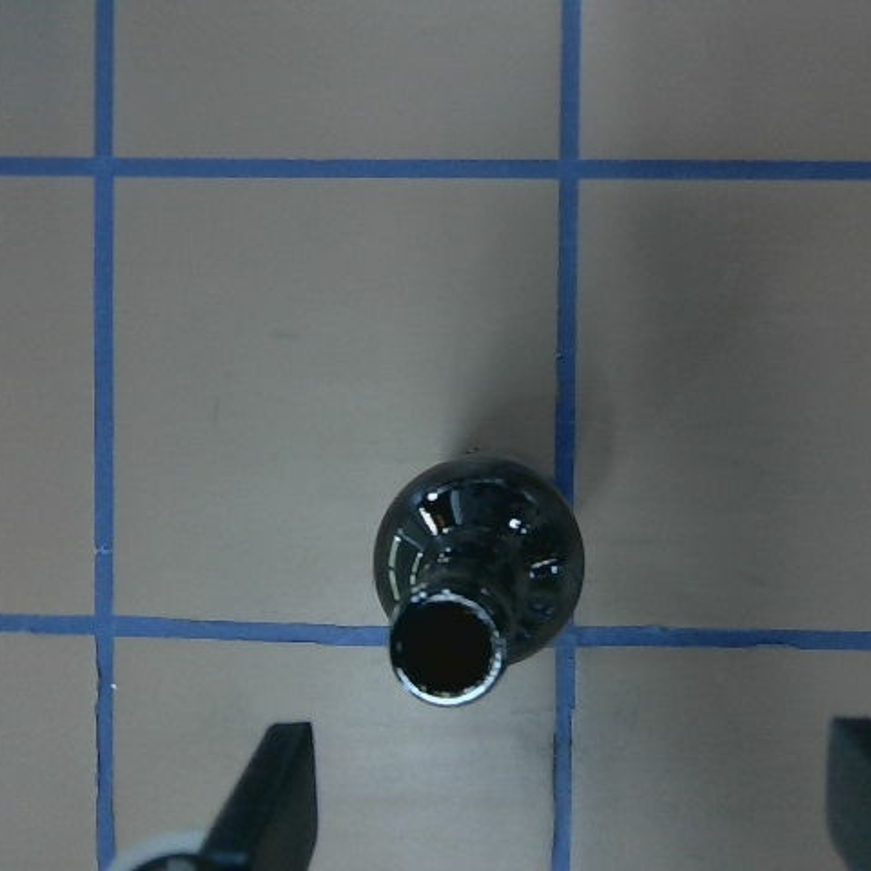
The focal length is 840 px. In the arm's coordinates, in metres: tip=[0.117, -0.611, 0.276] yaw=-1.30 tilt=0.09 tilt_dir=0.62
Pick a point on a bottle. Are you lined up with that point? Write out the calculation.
Bottle: pixel (478, 545)
Where the gripper would land: (549, 607)
Gap right in the picture ≈ -0.021 m
Gap up in the picture ≈ 0.024 m
Picture right, in the arm's axes = (cos(yaw), sin(yaw)) = (cos(-1.30), sin(-1.30)) = (0.267, -0.964)
Picture up, in the arm's axes = (-sin(yaw), cos(yaw)) = (0.964, 0.267)
Move = gap right · picture right + gap up · picture up = -0.021 · (0.267, -0.964) + 0.024 · (0.964, 0.267) = (0.018, 0.027) m
Goal = tip + move = (0.117, -0.611) + (0.018, 0.027) = (0.135, -0.584) m
Length of the move = √(0.018² + 0.027²) = 0.032 m
Lined up (within 0.02 m)? 0.032 ≥ 0.02, so no
